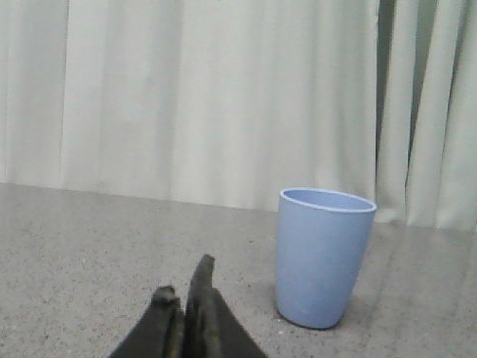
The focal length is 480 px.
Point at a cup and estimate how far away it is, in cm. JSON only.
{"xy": [324, 224], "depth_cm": 37.1}
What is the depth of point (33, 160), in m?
0.793
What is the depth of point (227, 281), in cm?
49.0
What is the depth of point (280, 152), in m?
0.790
